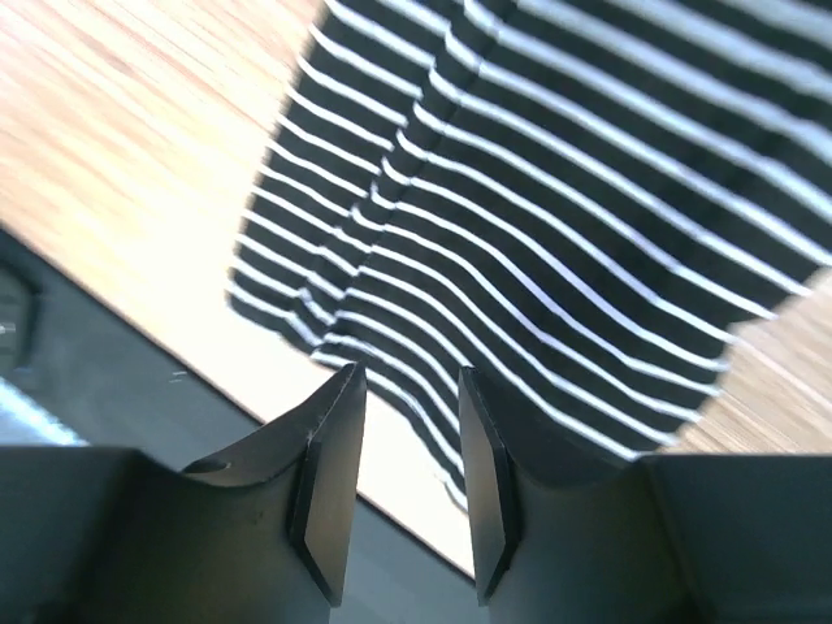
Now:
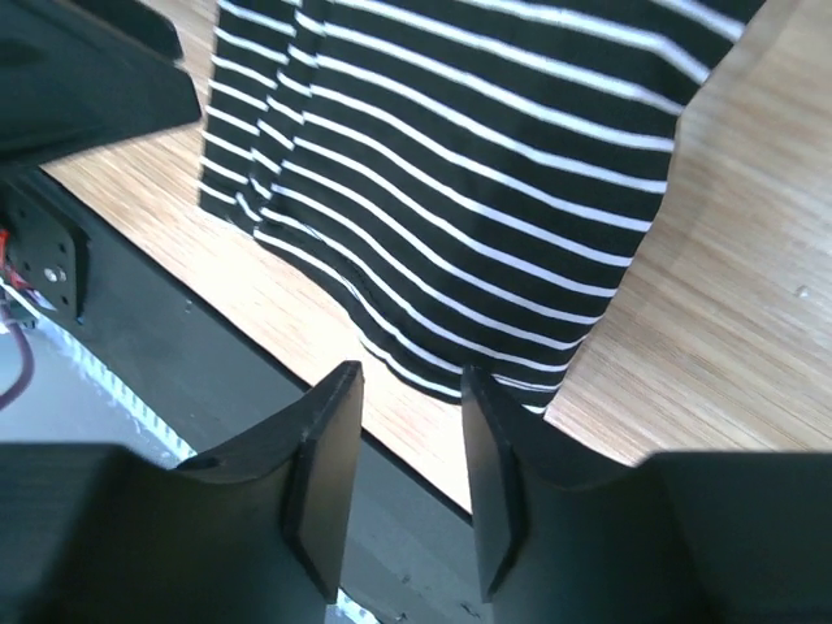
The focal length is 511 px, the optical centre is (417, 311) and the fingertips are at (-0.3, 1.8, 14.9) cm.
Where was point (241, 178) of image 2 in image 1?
[288, 293]
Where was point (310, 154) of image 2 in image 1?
[378, 283]
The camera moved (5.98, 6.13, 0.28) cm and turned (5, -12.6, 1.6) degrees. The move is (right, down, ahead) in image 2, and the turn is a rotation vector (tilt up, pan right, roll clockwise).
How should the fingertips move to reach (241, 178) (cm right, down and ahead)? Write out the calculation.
In image 1: (288, 293)
Lens distortion: small
With the camera's turn undone = (288, 293) rotated by (-5, 12.6, -1.6) degrees = (403, 340)
Parallax in x = 403 - 241 = 162 px
Pixels from centre = 403 - 417 = -14 px
Depth = (focal length × move right - pixels from centre × move ahead) / parallax = (511 × 5.98 - (-14) × 0.28) / 162 = (3055.78 - (-3.92)) / 162 = 3059.7 / 162 = 18.9 cm
Right of the camera = (x - centre x) × depth / focal length = (241 - 417) × 18.9 / 511 = -6.5 cm
Down from the camera = (y - centre y) × depth / focal length = (178 - 311) × 18.9 / 511 = -4.9 cm
From the fingertips = (right, down, depth) - fingertips = (-6.5, -4.9, 18.9) - (-0.3, 1.8, 14.9) = (-6.2, -6.7, 4.0) cm
Is that point where the fingertips would close? no
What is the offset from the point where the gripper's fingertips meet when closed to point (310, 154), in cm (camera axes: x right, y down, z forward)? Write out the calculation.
In image 1: (378, 283)
Lens distortion: small
With the camera's turn undone = (378, 283) rotated by (-5, 12.6, -1.6) degrees = (491, 327)
Parallax in x = 491 - 310 = 181 px
Pixels from centre = 491 - 417 = 74 px
Depth = (focal length × move right - pixels from centre × move ahead) / parallax = (511 × 5.98 - 74 × 0.28) / 181 = (3055.78 - 20.72) / 181 = 3035.06 / 181 = 16.8 cm
Right of the camera = (x - centre x) × depth / focal length = (310 - 417) × 16.8 / 511 = -3.5 cm
Down from the camera = (y - centre y) × depth / focal length = (154 - 311) × 16.8 / 511 = -5.2 cm
From the fingertips = (right, down, depth) - fingertips = (-3.5, -5.2, 16.8) - (-0.3, 1.8, 14.9) = (-3.2, -7.0, 1.9) cm
Is that point where the fingertips would close? no
